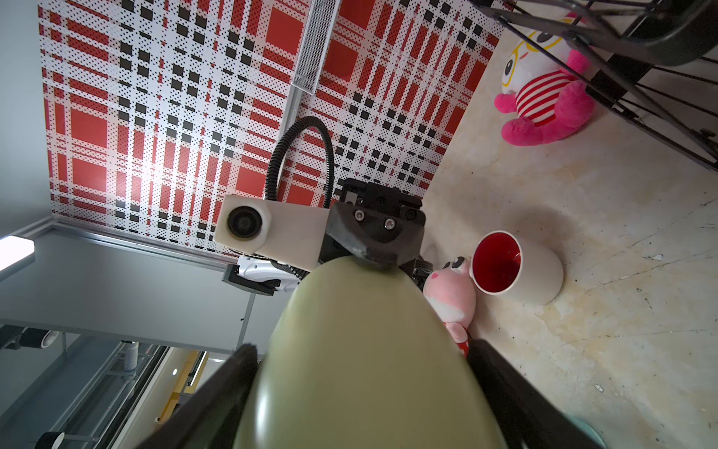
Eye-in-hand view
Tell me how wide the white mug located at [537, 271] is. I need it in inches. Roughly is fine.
roughly 3 inches
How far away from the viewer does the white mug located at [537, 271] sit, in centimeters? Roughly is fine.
roughly 31 centimeters
